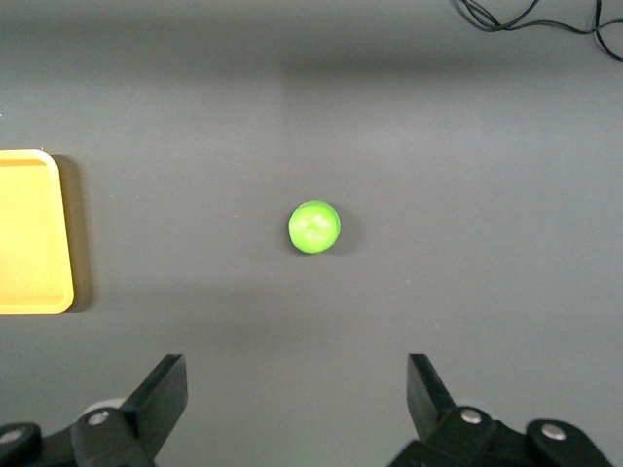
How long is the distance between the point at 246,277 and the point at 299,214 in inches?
6.16

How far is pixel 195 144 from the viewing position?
591 mm

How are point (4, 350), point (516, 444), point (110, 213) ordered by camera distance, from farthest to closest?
point (4, 350) → point (110, 213) → point (516, 444)

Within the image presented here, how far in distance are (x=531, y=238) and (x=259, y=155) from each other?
445 millimetres

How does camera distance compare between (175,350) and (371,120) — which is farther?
(175,350)

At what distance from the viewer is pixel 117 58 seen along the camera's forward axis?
578 mm

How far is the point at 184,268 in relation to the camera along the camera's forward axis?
2.036ft

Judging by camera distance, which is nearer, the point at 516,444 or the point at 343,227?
the point at 516,444

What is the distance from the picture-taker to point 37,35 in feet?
1.902

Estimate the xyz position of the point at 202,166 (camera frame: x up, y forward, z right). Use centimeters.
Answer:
(10.8, 59.5, -17.6)

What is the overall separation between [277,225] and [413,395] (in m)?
0.480

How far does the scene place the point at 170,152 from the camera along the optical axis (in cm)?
59.4

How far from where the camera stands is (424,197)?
0.584m

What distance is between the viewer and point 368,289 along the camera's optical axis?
610 mm

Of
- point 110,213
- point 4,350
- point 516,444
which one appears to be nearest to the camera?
point 516,444

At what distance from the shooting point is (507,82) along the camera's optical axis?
1.816 feet

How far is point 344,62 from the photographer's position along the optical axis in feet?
1.843

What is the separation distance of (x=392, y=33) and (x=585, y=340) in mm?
569

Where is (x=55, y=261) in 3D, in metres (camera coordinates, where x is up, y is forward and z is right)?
(-0.044, 0.627, -0.434)

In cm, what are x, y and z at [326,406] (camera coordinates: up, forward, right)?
(-29.3, 64.2, 2.1)

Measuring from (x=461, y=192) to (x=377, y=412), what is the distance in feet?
1.286

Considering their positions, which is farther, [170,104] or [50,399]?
[50,399]

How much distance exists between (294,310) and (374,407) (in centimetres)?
21.6
